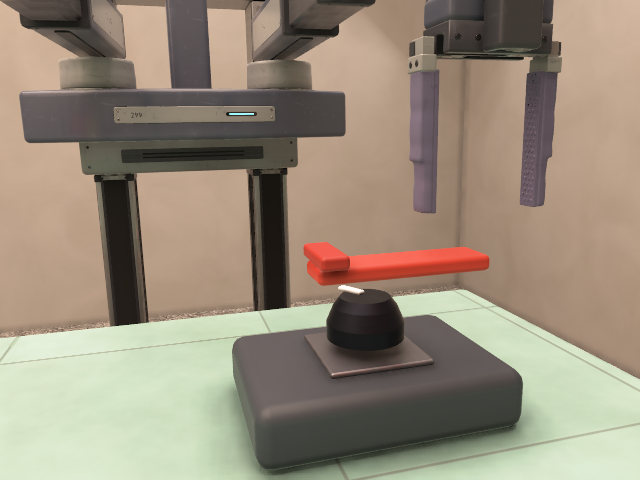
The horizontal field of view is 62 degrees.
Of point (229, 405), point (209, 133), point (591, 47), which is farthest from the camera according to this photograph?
point (591, 47)

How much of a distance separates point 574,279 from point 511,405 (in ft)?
7.461

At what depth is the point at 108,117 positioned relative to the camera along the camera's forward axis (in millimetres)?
926

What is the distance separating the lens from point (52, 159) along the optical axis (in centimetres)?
270.6

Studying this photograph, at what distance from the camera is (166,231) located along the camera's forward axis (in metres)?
2.923

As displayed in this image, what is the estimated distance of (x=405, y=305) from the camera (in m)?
0.751

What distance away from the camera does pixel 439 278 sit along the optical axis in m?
3.437

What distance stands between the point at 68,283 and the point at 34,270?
176 millimetres

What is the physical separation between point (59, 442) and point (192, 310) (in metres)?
2.674

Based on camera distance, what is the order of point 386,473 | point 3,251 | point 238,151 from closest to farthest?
point 386,473
point 238,151
point 3,251

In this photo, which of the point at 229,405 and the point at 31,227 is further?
the point at 31,227

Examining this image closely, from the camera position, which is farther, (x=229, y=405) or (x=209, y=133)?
(x=209, y=133)

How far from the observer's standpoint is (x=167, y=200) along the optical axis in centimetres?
289.4

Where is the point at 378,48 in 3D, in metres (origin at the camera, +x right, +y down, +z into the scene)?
(0.334, -1.094, 3.053)

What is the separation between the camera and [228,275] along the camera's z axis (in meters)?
3.061

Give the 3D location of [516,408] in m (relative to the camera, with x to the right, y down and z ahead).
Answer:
(0.157, 0.135, 0.428)

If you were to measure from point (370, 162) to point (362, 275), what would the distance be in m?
2.859

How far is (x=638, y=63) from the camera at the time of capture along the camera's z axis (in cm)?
204.6

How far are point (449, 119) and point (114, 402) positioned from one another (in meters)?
3.058

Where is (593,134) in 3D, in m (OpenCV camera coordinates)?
(1.170, -0.451, 2.288)

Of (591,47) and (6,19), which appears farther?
(6,19)

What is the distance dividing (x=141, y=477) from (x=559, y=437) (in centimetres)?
32.0

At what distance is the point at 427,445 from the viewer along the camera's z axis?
0.416 meters
